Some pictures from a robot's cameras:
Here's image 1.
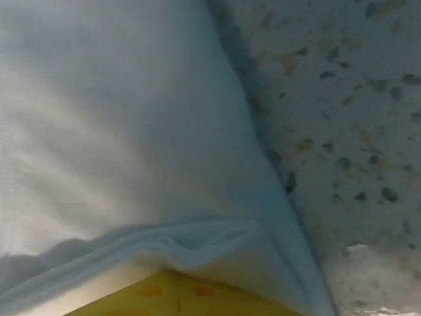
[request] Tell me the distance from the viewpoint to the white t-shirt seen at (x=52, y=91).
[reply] 76 mm.
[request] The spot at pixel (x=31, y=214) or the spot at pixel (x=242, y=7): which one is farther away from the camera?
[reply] The spot at pixel (x=31, y=214).
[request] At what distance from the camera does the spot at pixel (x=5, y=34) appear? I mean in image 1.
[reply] 73 mm.
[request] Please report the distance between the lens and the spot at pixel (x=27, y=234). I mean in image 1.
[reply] 96 mm.
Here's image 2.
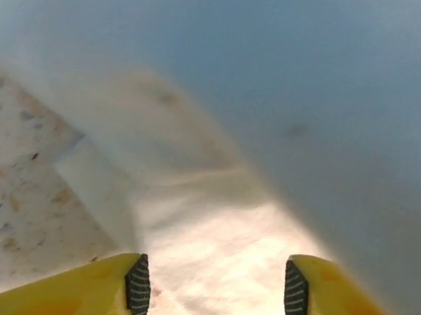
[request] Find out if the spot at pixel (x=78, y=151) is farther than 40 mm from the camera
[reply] Yes.
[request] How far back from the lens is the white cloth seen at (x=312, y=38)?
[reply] 104 mm.
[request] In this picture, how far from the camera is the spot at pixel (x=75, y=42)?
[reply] 90 mm.
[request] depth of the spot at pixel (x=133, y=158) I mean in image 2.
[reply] 99 mm.
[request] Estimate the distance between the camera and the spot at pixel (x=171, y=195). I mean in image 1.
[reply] 80 mm.
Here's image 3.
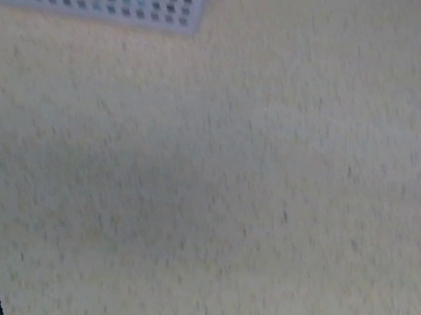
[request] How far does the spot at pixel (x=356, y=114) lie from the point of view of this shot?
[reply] 458 mm.
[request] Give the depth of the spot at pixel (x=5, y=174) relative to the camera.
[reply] 357 mm.
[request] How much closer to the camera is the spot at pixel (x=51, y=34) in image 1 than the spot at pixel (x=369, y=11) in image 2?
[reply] 36 mm.
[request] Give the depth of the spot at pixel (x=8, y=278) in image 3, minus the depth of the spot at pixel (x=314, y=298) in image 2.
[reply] 249 mm.
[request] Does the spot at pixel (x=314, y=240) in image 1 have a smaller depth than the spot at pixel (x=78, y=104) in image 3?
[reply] Yes.
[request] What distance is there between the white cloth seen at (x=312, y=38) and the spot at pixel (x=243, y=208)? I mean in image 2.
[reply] 50 mm.
